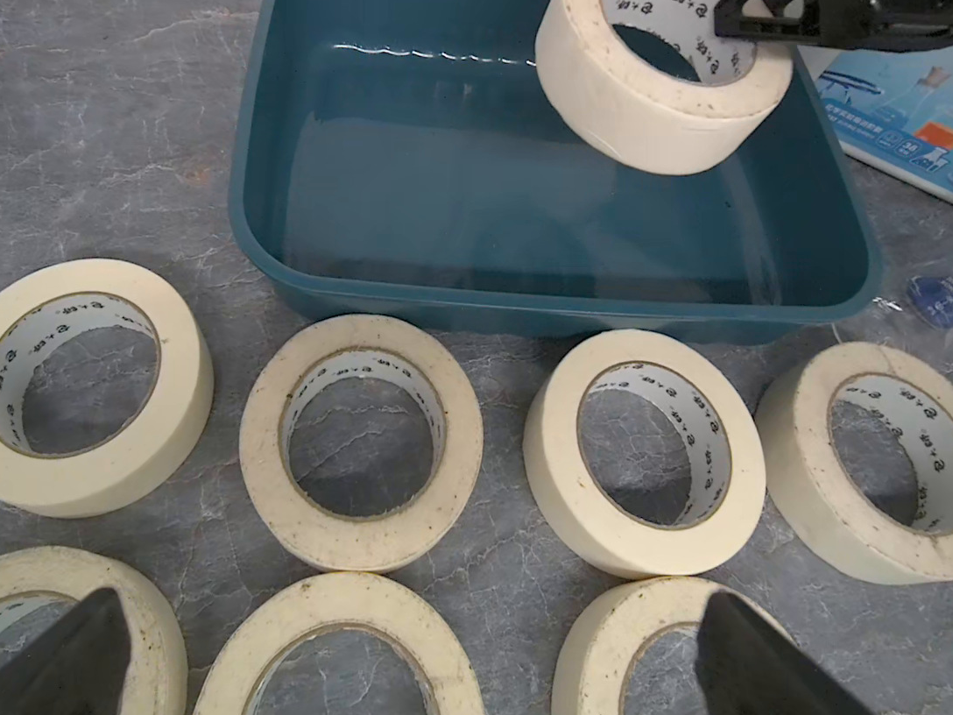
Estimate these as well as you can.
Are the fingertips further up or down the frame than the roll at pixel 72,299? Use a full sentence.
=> In the frame, the fingertips appear further down.
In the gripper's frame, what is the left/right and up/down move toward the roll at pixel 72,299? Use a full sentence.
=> The in-plane displacement from the gripper axis to the roll at pixel 72,299 amounts to 0.170 metres left and 0.051 metres down.
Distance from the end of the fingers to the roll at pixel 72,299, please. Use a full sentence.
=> Right now, the roll at pixel 72,299 is 0.270 metres from the gripper tips.
